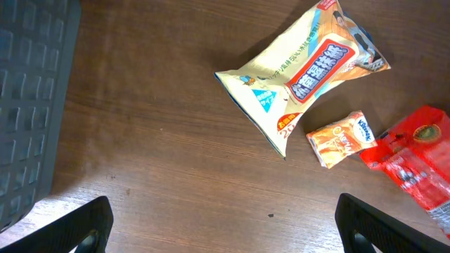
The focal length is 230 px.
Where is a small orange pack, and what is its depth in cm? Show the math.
Pixel: (342, 138)
Opposite edges: (316, 152), (368, 127)
Apparent span = √((368 − 316)² + (152 − 127)²) = 58 px
True span ≈ 7.4 cm
Depth = focal length × true span ÷ apparent span = 230 × 7.4 ÷ 58 = 29.3 cm
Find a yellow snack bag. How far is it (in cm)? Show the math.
Pixel: (322, 53)
Opposite edges: (248, 116), (356, 25)
Apparent span = √((356 − 248)² + (116 − 25)²) = 141 px
True span ≈ 18.0 cm
Depth = focal length × true span ÷ apparent span = 230 × 18.0 ÷ 141 = 29.4 cm
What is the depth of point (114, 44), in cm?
32.9
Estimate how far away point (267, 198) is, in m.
0.338
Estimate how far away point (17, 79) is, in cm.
22.8
